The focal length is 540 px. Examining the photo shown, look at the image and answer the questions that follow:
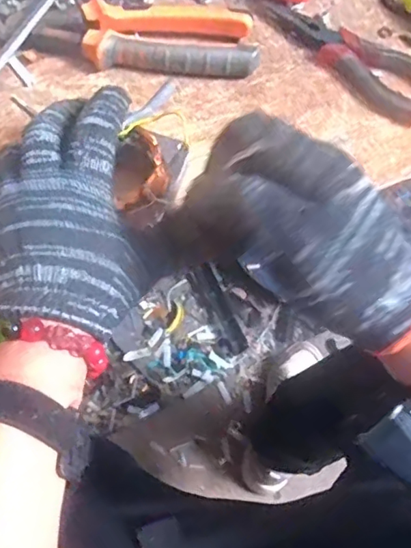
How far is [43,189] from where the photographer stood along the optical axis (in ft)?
0.972

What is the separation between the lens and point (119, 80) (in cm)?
41.2

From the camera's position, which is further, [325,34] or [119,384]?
[119,384]

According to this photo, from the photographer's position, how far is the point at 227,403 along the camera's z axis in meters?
1.009

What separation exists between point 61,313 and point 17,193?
0.076 m

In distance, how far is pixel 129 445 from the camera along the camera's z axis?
933 mm

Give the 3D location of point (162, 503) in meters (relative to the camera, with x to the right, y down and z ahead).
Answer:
(-0.037, 0.196, 0.459)

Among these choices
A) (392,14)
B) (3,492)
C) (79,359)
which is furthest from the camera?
(392,14)

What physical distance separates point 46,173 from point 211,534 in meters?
0.310

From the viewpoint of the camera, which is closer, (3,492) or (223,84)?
(3,492)

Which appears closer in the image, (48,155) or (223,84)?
(48,155)

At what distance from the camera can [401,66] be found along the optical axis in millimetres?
433

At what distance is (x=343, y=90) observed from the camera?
42.7 centimetres

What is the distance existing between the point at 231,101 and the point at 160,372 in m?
0.718

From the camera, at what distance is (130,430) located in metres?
0.948

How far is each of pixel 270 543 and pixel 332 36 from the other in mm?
393

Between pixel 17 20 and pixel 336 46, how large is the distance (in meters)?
0.245

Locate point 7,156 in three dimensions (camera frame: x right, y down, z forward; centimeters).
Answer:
(-12.0, -7.1, 32.2)

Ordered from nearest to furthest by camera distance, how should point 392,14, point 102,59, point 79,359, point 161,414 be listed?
1. point 79,359
2. point 102,59
3. point 392,14
4. point 161,414

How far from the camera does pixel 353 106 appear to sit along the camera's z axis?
0.425 meters

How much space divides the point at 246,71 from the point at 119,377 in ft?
2.477

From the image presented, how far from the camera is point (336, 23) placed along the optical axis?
45.7cm

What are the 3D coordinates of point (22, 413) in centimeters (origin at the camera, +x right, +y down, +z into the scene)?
(-8.6, 6.5, 24.9)
